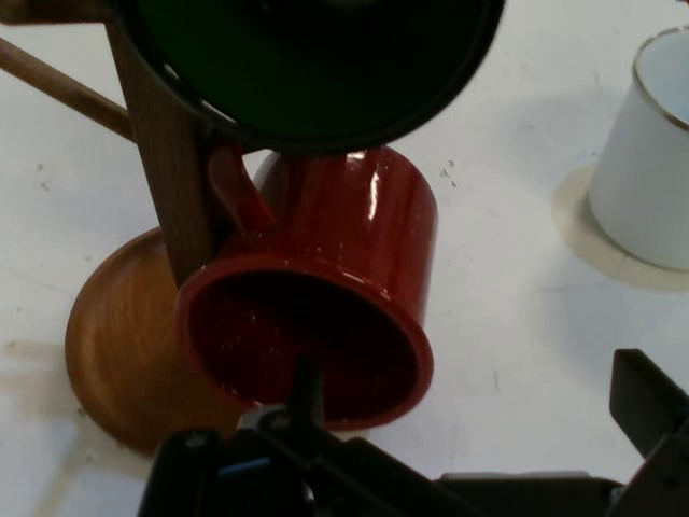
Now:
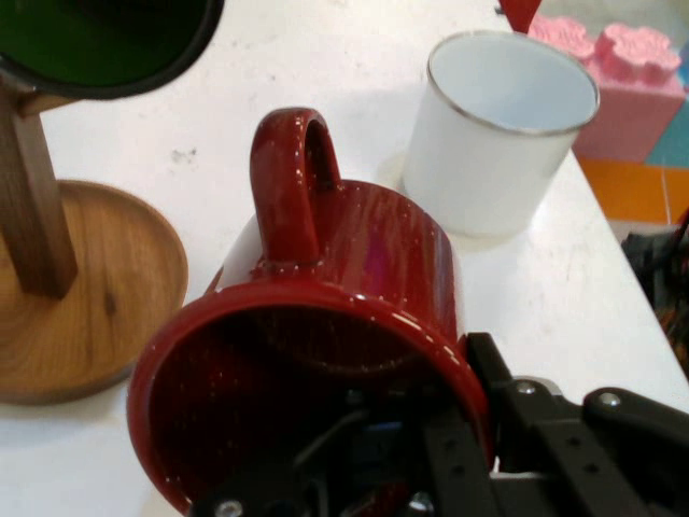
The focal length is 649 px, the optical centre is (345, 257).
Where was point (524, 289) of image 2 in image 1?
out of view
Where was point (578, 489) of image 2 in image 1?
on the gripper
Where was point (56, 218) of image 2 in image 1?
hidden
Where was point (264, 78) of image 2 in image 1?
hidden
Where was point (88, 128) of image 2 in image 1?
hidden
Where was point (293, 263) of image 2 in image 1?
moved
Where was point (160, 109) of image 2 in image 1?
hidden
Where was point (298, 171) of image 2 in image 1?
moved
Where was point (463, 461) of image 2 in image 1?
on the gripper
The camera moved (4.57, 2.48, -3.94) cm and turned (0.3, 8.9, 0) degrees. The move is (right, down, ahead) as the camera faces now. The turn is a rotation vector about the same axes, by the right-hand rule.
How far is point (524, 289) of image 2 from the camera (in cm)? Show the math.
Match in image 1: out of view, so can't triangulate
Estimated depth ≈ 42.8 cm
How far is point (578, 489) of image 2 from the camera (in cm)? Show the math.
Match in image 1: it moves with the camera, so can't triangulate
Estimated depth ≈ 9.8 cm
